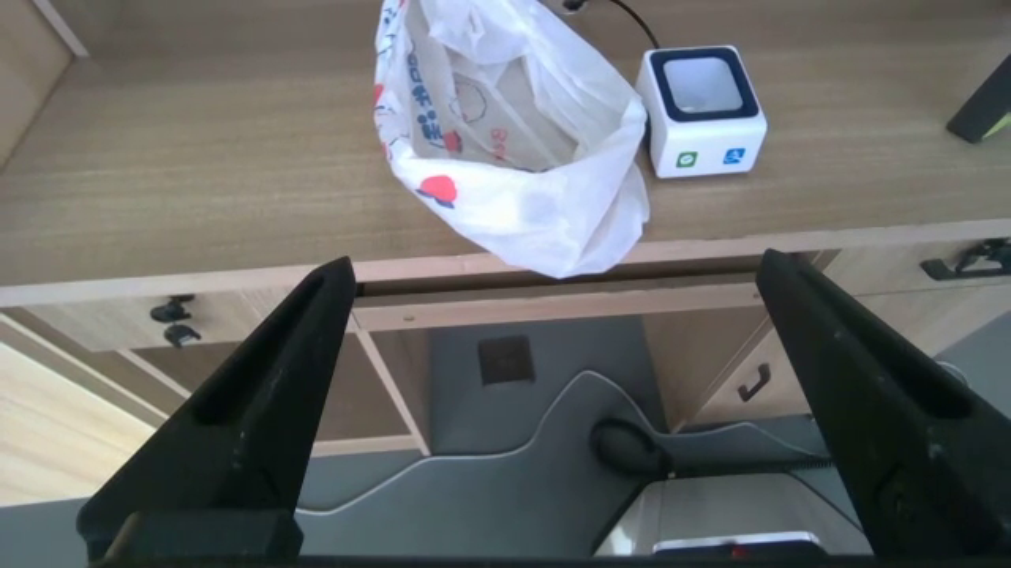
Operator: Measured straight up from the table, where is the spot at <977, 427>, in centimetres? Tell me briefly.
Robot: Relative to the table, the height of the spot at <977, 427> is 28.7 cm.
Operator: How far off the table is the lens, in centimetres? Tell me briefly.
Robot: The lens's height over the table is 36.1 cm.
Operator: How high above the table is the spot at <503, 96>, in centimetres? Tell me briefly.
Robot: The spot at <503, 96> is 0.0 cm above the table.
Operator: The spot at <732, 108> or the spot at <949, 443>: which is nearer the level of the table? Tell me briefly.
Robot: The one that's lower is the spot at <732, 108>.
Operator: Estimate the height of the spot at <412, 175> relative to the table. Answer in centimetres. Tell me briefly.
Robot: Measured up from the table, the spot at <412, 175> is at 9.7 cm.
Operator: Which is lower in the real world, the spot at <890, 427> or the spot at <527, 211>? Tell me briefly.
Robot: Of the spot at <890, 427> and the spot at <527, 211>, the spot at <527, 211> is lower.
